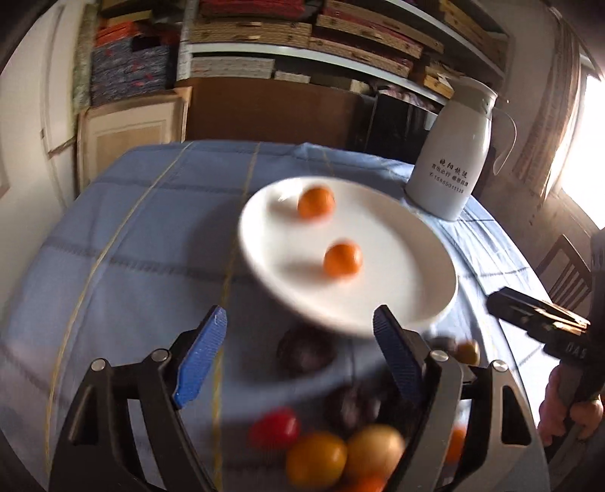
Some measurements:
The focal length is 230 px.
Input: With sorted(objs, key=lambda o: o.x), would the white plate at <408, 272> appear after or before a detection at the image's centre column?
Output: after
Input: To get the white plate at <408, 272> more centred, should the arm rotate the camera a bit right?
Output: yes
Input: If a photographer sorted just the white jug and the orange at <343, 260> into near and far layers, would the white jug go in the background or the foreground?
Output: the background
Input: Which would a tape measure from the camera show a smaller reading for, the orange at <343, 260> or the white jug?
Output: the orange
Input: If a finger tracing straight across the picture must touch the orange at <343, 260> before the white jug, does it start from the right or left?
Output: left
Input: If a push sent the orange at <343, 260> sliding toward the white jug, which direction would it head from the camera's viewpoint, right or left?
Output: right
